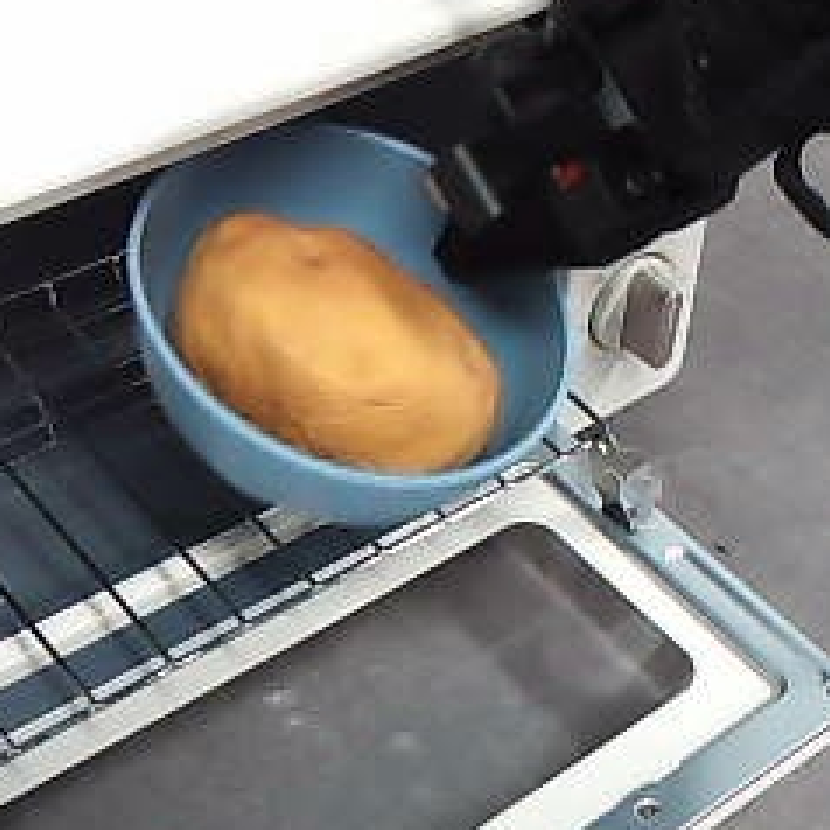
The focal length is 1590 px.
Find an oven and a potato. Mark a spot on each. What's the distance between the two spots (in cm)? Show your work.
Oven: pixel (134, 796), depth: about 49.7 cm
Potato: pixel (299, 323), depth: about 43.5 cm
Gap in the image plane: about 14.9 cm
Depth gap = 49.7 - 43.5 = 6.2 cm
Distance = sqrt(gap in the image plane^2 + depth gap^2) = sqrt(14.9^2 + 6.2^2) = 16.1 cm
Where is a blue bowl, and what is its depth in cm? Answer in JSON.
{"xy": [306, 173], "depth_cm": 46.2}
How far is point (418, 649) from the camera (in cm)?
54.4
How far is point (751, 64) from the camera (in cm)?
38.6
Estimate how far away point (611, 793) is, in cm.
46.0
